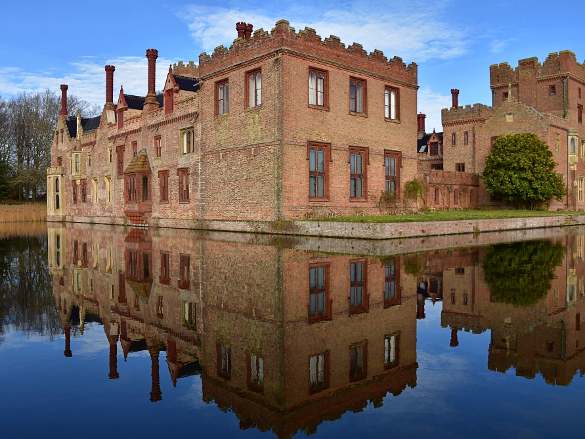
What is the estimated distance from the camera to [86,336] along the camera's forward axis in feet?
21.7

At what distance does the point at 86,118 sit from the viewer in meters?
51.3

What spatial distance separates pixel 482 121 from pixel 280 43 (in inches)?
1001

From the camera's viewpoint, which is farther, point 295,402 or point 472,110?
point 472,110

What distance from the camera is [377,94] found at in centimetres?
2660

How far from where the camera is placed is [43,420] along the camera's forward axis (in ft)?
12.9

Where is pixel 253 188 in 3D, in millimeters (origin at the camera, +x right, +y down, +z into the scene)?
(-1867, -1448, 24060)

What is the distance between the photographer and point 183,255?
14752 millimetres

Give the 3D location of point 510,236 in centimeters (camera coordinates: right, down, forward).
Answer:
(971, 75, 2241)

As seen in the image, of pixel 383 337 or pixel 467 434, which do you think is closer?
pixel 467 434

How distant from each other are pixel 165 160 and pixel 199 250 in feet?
55.6

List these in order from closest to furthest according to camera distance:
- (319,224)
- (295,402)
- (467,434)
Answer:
(467,434) < (295,402) < (319,224)

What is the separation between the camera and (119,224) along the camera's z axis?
37.5 meters

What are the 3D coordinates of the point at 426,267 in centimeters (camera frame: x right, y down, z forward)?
(316, 114, 1192)

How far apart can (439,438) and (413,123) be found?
2689 centimetres

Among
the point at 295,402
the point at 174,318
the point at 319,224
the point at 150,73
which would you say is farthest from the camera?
the point at 150,73

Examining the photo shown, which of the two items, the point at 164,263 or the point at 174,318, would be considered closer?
the point at 174,318

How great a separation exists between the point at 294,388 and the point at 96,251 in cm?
1455

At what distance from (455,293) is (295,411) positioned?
549 centimetres

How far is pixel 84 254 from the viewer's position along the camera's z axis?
16.5 meters

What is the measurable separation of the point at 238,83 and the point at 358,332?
20695 millimetres

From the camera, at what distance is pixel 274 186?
22730mm

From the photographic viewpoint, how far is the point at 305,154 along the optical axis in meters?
23.1
